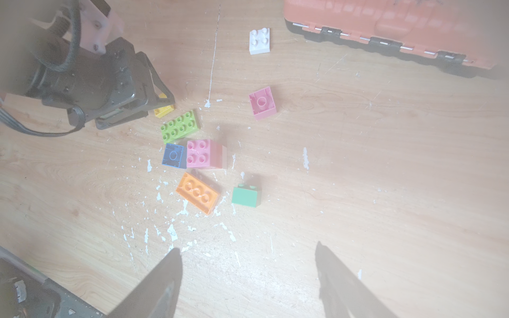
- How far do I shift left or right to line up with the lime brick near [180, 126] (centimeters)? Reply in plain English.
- Looks like 11cm to the left.
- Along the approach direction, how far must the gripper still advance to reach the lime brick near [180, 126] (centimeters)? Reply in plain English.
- 22cm more.
